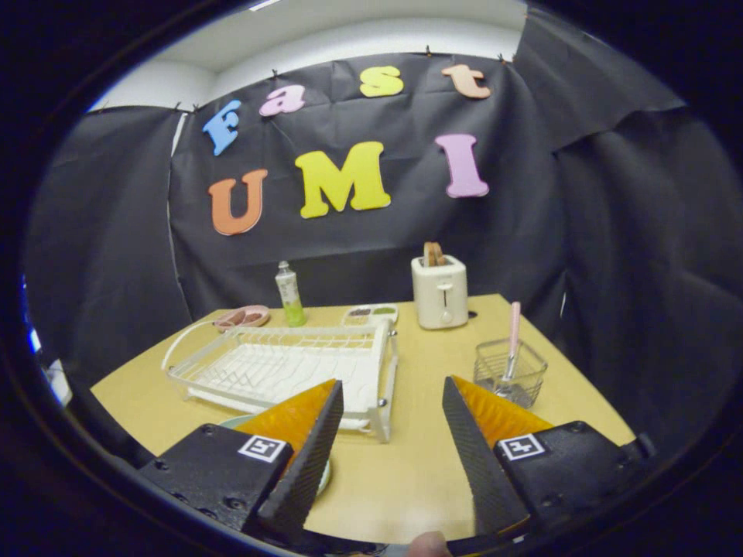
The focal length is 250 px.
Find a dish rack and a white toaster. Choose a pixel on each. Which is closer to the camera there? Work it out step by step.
Dish rack: pixel (258, 364), depth: about 47.1 cm
White toaster: pixel (437, 281), depth: about 56.5 cm
Compare the depths: 47.1 < 56.5
Closer to the camera: dish rack
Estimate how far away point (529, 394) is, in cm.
27.1
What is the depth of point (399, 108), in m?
0.770
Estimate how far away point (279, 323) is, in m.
0.763
